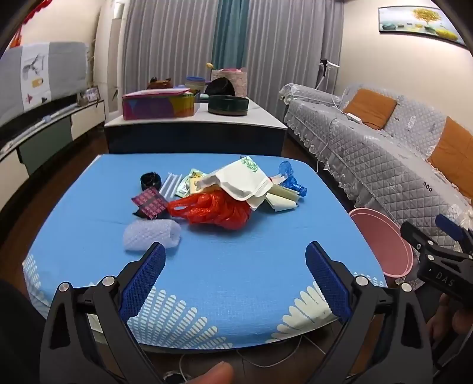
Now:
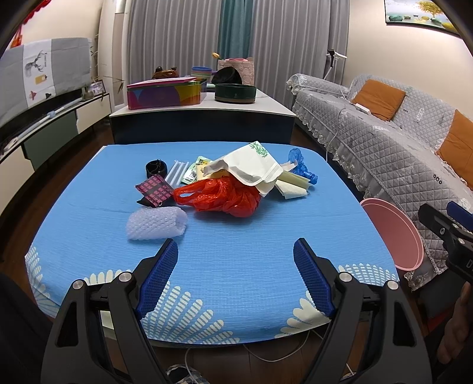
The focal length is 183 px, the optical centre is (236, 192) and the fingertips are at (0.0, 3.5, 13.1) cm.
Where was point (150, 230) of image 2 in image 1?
[146, 241]
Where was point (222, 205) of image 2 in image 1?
[214, 218]
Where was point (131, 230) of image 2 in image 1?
[127, 242]
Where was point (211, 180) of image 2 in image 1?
[204, 194]
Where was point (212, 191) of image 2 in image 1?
[205, 205]
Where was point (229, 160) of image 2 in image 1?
[221, 175]
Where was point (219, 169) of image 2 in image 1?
[211, 184]
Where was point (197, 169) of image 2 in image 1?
[190, 182]
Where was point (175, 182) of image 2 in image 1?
[169, 194]
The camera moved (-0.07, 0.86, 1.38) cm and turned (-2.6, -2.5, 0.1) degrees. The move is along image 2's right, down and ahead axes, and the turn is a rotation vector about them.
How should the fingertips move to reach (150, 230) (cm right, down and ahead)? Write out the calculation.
In image 1: (146, 241)
Lens distortion: too large to triangulate
Depth by eye ~ 22.5 cm
Right of the camera ~ -11.8 cm
Down from the camera ~ 5.2 cm
From the fingertips = (right, down, depth) - fingertips = (-11.8, 5.2, 22.5) - (0.0, 3.5, 13.1) = (-11.8, 1.7, 9.4) cm
If I closed now, would that point be between the fingertips? no
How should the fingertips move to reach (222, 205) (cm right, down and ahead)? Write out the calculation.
In image 1: (214, 218)
Lens distortion: small
Without the rotation = (214, 218) rotated by (2.6, 2.5, -0.1) degrees = (222, 210)
Disparity in y = 210 - 205 = 5 px, too small to triangulate
Depth by eye ~ 26.4 cm
Right of the camera = (x - centre x) * depth / focal length = (222 - 236) * 26.4 / 183 = -2.0 cm
Down from the camera = (y - centre y) * depth / focal length = (205 - 192) * 26.4 / 183 = 1.9 cm
From the fingertips = (right, down, depth) - fingertips = (-2.0, 1.9, 26.4) - (0.0, 3.5, 13.1) = (-2.0, -1.6, 13.3) cm
If I closed now, would that point be between the fingertips? no
